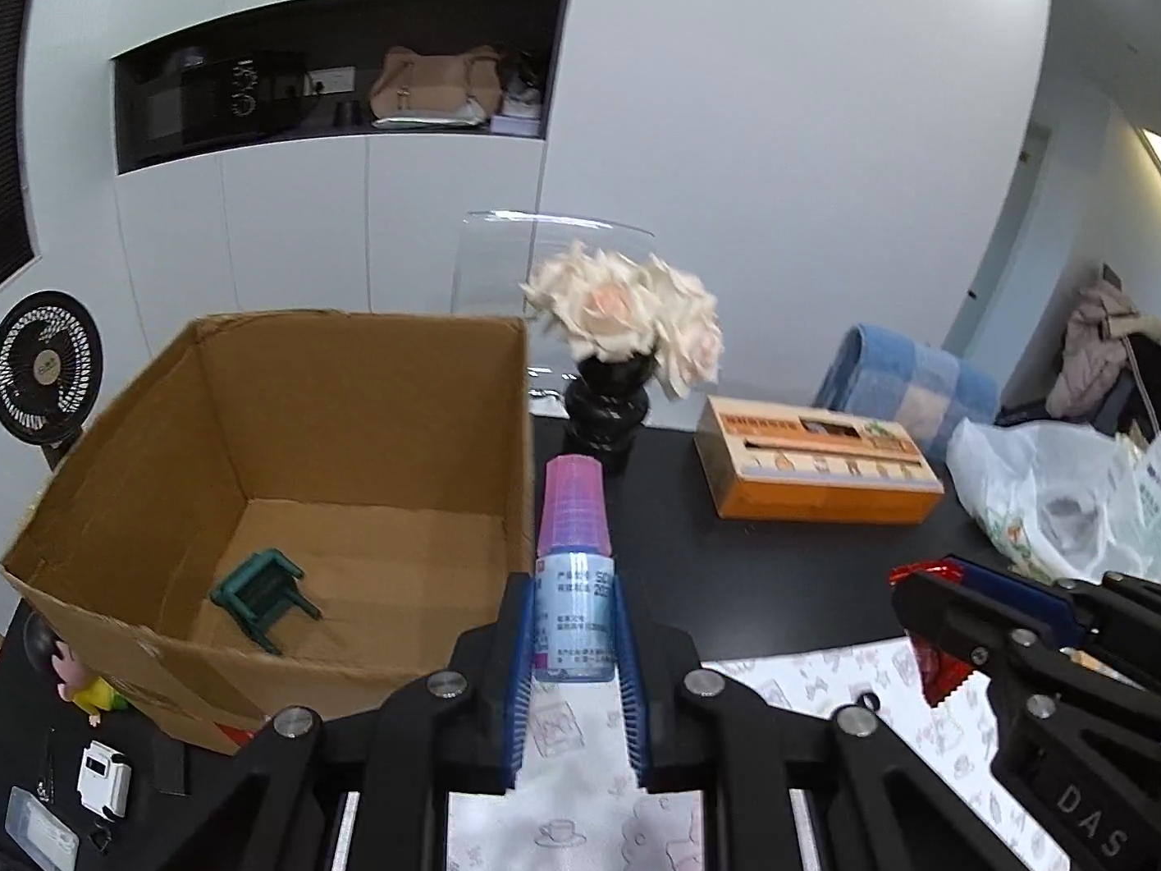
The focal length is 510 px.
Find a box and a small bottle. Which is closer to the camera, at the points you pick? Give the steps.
Box: pixel (800, 464), depth ≈ 52.0 cm
Small bottle: pixel (572, 571), depth ≈ 12.1 cm
Comparison: 12.1 < 52.0
Answer: small bottle
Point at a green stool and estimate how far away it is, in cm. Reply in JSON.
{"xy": [258, 589], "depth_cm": 32.3}
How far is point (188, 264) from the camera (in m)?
1.034
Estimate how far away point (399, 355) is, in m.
0.359
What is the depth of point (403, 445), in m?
0.415
